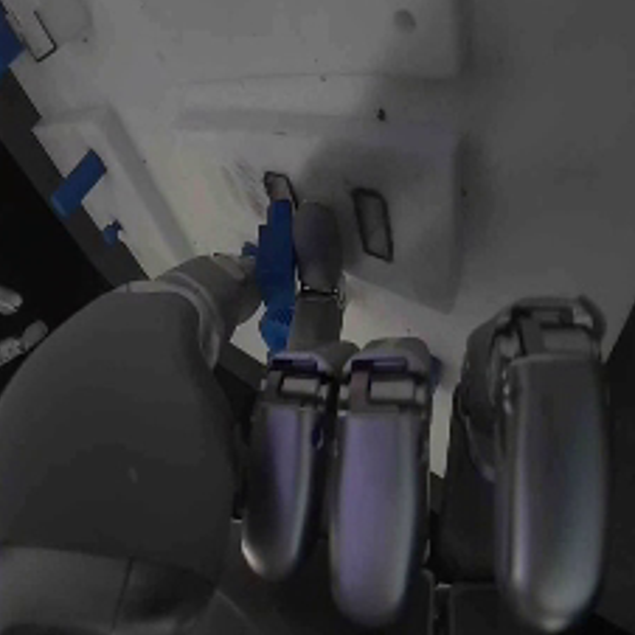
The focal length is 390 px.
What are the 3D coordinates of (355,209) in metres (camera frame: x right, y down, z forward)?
(0.012, -0.027, 0.119)

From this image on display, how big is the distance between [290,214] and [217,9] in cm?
6.1

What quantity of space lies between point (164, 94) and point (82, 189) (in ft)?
0.318

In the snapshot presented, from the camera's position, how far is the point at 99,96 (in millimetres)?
180

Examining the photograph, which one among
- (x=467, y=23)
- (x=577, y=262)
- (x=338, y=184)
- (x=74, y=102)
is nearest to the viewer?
(x=467, y=23)

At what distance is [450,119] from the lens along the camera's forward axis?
8.9cm

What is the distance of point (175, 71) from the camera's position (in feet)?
0.392

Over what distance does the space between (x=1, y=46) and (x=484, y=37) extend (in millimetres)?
262

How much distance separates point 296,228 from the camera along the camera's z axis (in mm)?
128

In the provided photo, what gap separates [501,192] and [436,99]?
25 millimetres

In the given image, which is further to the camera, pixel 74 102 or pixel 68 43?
pixel 74 102

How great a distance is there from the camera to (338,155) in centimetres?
10.8

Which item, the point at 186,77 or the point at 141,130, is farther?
the point at 141,130

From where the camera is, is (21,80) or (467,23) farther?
(21,80)

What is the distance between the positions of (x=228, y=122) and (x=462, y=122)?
82 millimetres

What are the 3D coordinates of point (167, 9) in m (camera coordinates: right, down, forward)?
(-0.044, -0.079, 0.099)

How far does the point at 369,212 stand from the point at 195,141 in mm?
77

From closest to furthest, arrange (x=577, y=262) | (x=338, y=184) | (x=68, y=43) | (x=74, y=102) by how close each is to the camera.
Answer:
(x=577, y=262), (x=338, y=184), (x=68, y=43), (x=74, y=102)

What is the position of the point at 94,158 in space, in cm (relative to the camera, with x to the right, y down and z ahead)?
(-13.6, -8.0, 20.2)

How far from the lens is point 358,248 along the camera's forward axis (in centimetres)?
13.3

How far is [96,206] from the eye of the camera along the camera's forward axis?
0.279 meters

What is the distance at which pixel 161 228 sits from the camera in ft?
0.757

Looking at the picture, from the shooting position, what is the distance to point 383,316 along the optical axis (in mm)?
168
